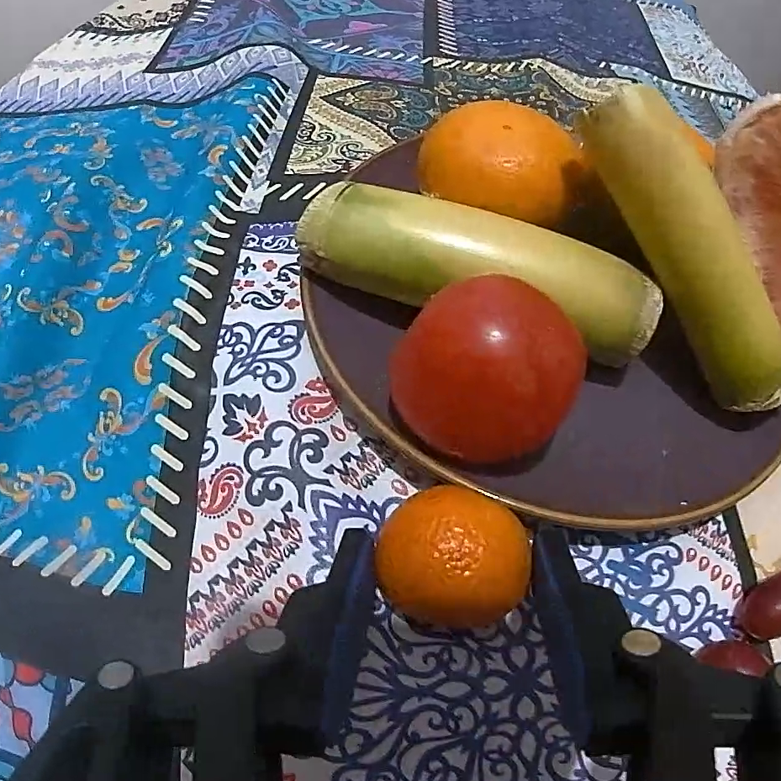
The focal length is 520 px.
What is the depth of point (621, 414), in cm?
16.4
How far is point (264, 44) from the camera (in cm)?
24.1
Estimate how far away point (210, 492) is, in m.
0.133
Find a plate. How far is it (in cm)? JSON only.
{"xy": [656, 459], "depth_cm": 15.2}
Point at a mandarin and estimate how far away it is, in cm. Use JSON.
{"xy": [452, 554], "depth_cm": 10.8}
